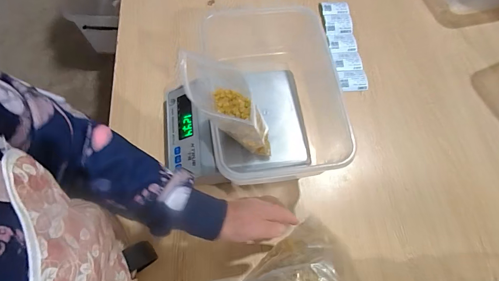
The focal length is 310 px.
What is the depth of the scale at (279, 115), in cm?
55.0
